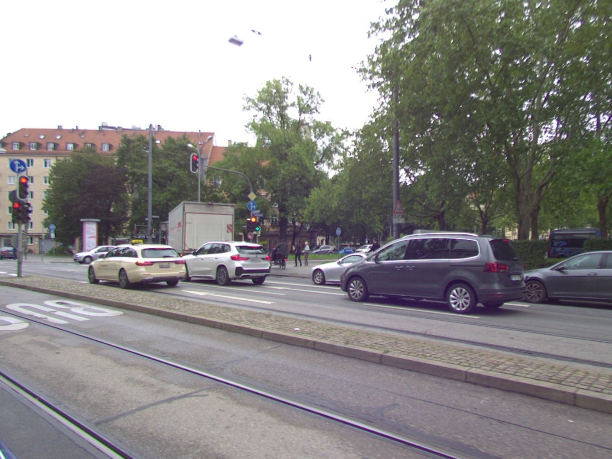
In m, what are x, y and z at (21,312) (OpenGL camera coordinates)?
(-6.24, -1.78, -10.02)

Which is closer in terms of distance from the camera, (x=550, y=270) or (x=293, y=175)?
(x=550, y=270)

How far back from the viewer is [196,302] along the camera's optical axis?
1116 centimetres

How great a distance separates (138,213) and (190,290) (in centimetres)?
4775

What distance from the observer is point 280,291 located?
1398 cm

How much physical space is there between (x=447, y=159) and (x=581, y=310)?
12.4 metres

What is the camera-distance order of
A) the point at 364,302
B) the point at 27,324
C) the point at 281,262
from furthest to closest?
the point at 281,262 > the point at 364,302 > the point at 27,324

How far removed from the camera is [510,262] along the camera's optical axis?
8.49m

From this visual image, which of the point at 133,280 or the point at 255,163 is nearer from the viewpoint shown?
the point at 133,280

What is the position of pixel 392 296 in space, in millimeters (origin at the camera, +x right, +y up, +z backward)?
(2114, -1604, -10407)

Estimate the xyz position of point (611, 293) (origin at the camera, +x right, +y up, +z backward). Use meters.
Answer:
(7.35, -1.49, -9.85)

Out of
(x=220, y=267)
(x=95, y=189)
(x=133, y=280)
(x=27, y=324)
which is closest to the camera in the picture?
(x=27, y=324)

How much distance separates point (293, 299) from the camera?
11.8 meters

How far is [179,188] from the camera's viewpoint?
6129cm

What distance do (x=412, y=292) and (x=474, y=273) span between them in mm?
1546

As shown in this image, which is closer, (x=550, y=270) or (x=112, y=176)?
(x=550, y=270)

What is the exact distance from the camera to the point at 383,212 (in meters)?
35.8

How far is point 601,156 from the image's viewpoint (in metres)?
13.5

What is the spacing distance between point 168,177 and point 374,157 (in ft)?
102

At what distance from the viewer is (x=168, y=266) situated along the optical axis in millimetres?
14650

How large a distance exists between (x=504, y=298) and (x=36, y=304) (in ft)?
36.4

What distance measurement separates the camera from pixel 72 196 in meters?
55.6

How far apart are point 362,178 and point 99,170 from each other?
128 feet
